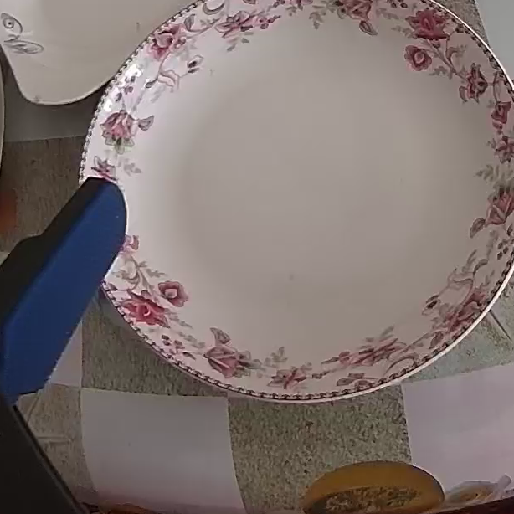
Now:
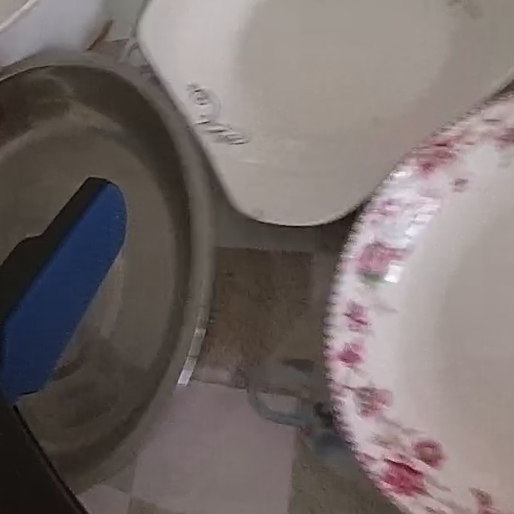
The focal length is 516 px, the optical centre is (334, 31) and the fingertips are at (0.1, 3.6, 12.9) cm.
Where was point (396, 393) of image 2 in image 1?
[143, 240]
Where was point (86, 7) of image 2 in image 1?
out of view
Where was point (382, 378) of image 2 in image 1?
[131, 227]
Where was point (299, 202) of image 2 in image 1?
[69, 88]
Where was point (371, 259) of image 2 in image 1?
[117, 126]
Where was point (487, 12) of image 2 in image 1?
out of view
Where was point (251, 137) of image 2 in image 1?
[45, 47]
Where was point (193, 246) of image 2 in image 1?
out of view
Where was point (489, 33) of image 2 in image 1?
out of view
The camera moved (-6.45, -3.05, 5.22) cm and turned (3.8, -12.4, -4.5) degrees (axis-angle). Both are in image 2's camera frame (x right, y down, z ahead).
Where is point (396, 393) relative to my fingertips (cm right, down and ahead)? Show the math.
Match in image 1: (143, 240)
Lens distortion: too large to triangulate
Estimated depth ≈ 14.3 cm
Right of the camera ≈ 2.1 cm
Down from the camera ≈ 12.3 cm
From the fingertips = (right, down, depth) − fingertips = (2.1, 12.3, 14.3) − (0.1, 3.6, 12.9) = (2.0, 8.7, 1.4) cm
Between the fingers? no
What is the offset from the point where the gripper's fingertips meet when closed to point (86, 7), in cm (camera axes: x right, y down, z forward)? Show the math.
Match in image 1: out of view, so can't triangulate
Estimated depth ≈ 29.2 cm
Right of the camera ≈ -15.3 cm
Down from the camera ≈ -1.5 cm
From the fingertips = (right, down, depth) − fingertips = (-15.3, -1.5, 29.2) − (0.1, 3.6, 12.9) = (-15.4, -5.1, 16.3) cm
Between the fingers? no
